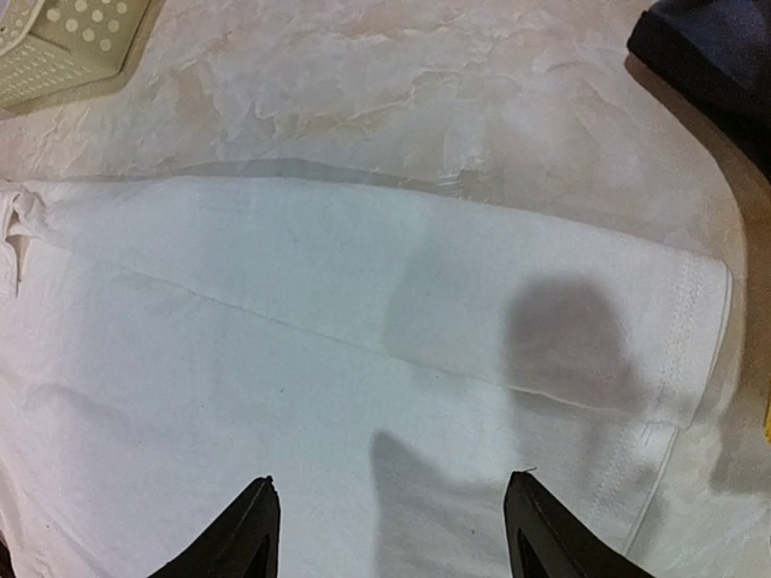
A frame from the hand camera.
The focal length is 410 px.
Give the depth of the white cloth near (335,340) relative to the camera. Roughly 16.4 centimetres.
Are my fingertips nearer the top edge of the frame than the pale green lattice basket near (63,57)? No.
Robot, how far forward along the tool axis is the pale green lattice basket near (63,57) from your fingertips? Roughly 15.5 centimetres.
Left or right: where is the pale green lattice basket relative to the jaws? Left.
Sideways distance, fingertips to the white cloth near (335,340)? Left: 2.2 centimetres.
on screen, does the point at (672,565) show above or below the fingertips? Below.
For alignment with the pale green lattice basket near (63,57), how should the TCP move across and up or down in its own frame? Left: 20.3 centimetres and up: 14.6 centimetres.
